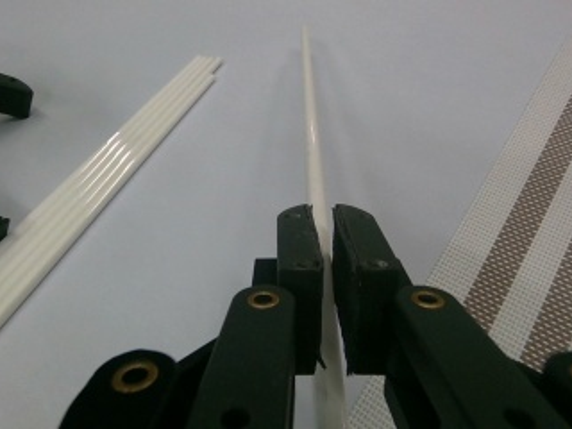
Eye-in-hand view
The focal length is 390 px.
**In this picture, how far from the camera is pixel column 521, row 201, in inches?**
Pixel column 521, row 201 sits about 6.1 inches away.

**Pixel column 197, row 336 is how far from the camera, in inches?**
Roughly 5.9 inches from the viewpoint.

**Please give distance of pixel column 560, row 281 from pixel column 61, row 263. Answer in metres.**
approx 0.206 metres

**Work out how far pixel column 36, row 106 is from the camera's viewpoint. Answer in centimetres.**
I'd estimate 24.5 centimetres.

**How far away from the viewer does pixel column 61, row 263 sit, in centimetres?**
I'd estimate 18.0 centimetres.

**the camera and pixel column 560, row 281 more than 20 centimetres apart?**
No.

